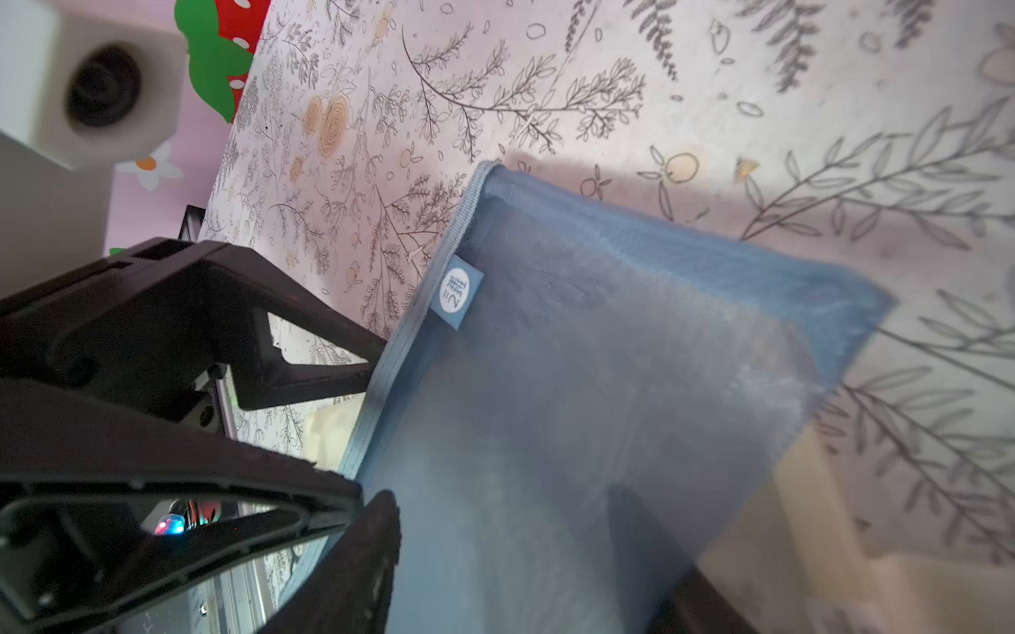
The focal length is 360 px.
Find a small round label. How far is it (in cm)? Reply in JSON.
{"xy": [458, 291], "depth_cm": 14.0}
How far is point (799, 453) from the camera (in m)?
0.077
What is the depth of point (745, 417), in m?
0.083
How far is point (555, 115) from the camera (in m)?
0.129
